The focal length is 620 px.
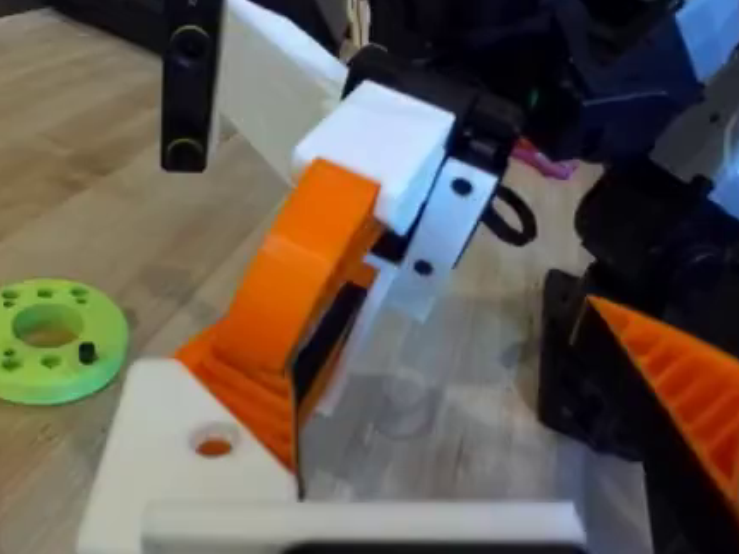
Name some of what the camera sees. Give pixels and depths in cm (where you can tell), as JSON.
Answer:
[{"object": "green ring disc", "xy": [45, 340]}, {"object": "white holder", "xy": [199, 467], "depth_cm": 10.3}]

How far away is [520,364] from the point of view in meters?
0.47

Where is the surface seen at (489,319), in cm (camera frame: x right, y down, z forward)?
(9.3, 3.4, 50.8)

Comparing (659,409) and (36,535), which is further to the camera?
(36,535)

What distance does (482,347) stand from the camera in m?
0.48

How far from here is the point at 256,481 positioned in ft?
0.33

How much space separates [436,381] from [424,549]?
350mm

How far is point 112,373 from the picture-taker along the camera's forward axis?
34.0 centimetres

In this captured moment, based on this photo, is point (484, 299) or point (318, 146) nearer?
point (318, 146)

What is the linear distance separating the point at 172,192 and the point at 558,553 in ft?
1.61

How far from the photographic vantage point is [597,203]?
0.43 metres

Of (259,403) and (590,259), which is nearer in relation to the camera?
(259,403)

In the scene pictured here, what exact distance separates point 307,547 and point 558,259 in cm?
57.3

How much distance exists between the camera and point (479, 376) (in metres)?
0.45

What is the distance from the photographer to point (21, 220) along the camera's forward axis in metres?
0.43

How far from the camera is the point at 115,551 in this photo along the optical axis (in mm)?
88

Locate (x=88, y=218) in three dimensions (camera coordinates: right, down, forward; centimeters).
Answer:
(-21.6, -4.5, 45.8)

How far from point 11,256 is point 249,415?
35.7cm
